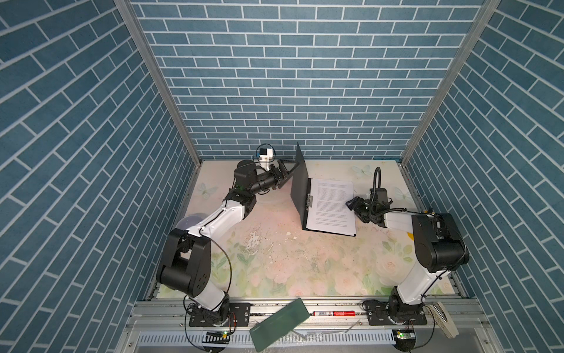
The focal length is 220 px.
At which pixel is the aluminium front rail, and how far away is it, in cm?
(162, 315), 76.1 cm
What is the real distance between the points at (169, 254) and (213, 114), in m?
0.774
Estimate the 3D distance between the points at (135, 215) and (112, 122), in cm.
32.4
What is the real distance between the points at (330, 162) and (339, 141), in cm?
16.1
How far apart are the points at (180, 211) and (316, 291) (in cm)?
75.6
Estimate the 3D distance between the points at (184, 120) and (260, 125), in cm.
37.7
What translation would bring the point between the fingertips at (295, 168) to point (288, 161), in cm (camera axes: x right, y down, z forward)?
-2.5, -1.8, -6.4
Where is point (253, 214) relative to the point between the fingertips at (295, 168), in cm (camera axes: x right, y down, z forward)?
-13.4, 15.4, -11.1
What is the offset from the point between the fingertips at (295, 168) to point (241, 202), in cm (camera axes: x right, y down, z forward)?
-16.1, 11.1, -16.1
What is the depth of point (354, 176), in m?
1.186
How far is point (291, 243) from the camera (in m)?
0.925
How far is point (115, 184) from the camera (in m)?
0.689
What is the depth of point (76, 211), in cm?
56.6
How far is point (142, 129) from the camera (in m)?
0.819
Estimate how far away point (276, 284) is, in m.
0.819
